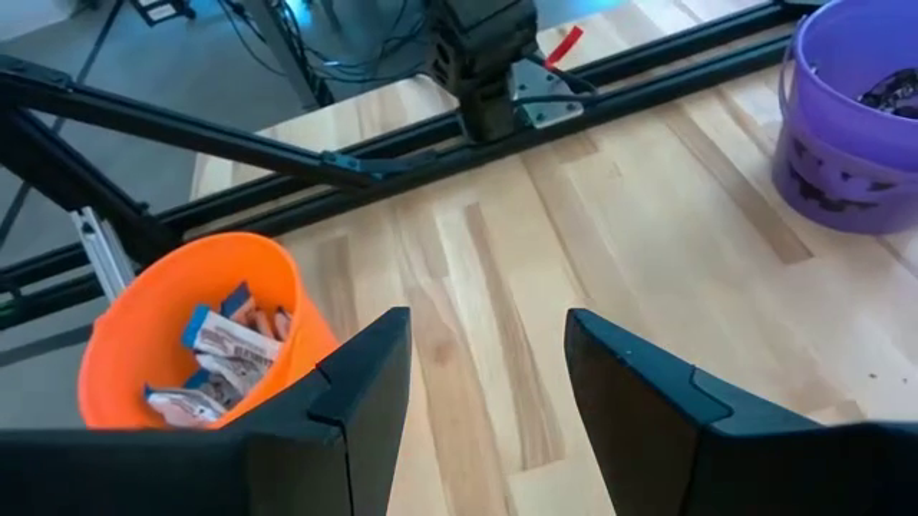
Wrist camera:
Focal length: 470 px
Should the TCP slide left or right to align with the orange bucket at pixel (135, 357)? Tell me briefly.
Should be left.
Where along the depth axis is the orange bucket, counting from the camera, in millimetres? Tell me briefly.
About 316 mm.
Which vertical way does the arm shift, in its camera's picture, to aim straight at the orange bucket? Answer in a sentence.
Shift down.
